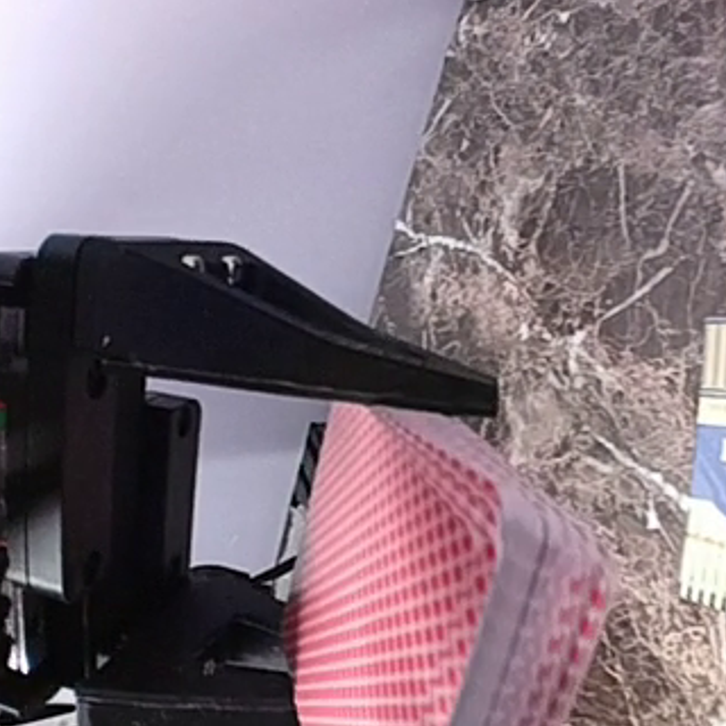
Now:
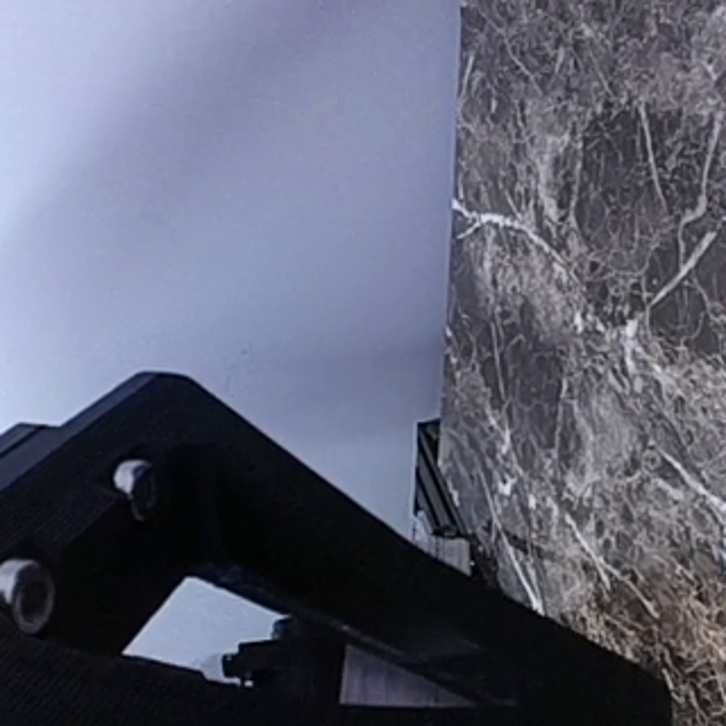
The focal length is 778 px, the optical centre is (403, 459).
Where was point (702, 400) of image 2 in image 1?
[640, 393]
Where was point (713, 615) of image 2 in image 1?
[631, 564]
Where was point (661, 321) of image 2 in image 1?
[609, 332]
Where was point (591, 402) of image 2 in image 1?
[526, 397]
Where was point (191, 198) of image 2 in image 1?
[161, 171]
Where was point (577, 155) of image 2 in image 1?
[548, 196]
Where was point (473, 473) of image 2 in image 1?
hidden
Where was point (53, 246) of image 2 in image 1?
[21, 187]
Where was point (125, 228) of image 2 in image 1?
[94, 185]
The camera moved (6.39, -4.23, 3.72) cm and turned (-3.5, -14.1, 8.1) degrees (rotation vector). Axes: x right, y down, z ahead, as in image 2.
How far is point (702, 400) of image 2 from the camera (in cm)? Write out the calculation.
Match in image 1: (640, 393)
Lens distortion: too large to triangulate
Estimated depth ≈ 21.9 cm
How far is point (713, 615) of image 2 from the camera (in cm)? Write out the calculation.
Match in image 1: (631, 564)
Lens distortion: too large to triangulate
Estimated depth ≈ 22.2 cm
